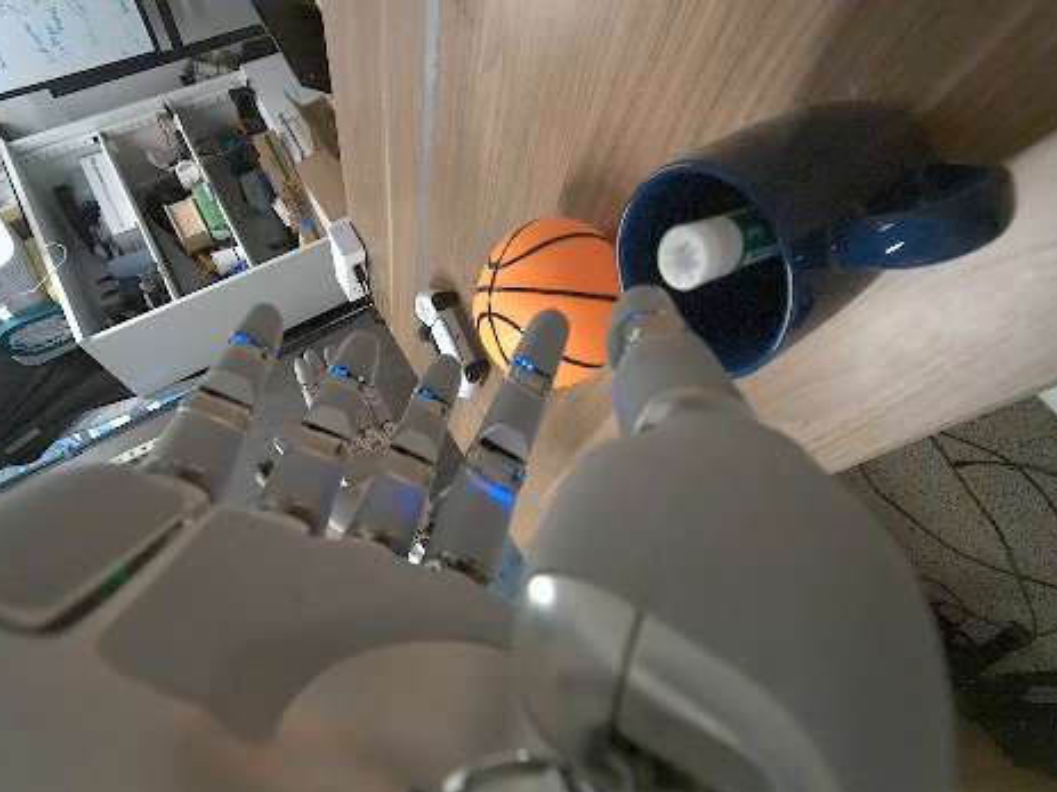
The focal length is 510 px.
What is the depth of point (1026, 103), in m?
0.176
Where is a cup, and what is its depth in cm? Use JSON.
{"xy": [813, 174], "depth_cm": 17.5}
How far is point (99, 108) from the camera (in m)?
2.020
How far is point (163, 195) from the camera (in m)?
2.108
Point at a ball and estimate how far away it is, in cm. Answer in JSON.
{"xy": [549, 270], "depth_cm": 33.4}
